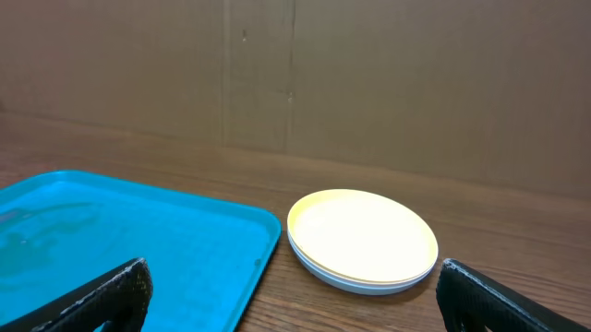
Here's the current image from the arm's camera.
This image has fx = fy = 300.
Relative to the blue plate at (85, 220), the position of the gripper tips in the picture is lower.
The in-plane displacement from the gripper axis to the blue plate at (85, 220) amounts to 283 mm left and 165 mm down.
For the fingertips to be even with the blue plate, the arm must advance 261 mm.
